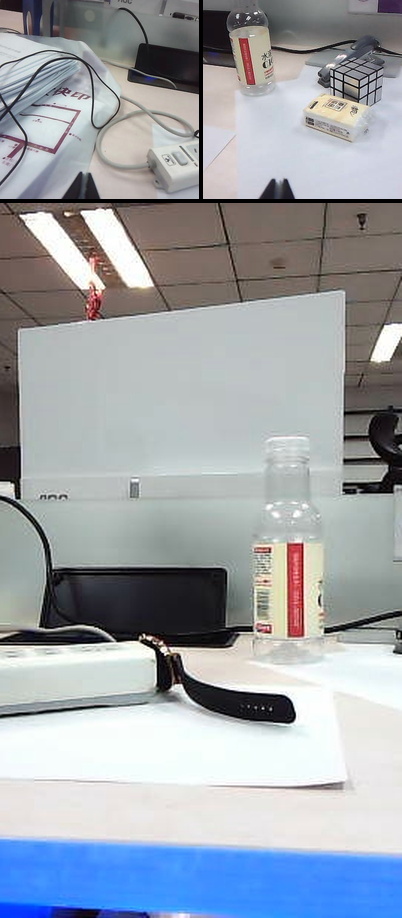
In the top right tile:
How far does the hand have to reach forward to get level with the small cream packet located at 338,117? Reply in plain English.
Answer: Depth-wise, along the approach, the small cream packet located at 338,117 lies in front of the fingers by 21.4 cm.
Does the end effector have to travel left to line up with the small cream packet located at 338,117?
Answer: No.
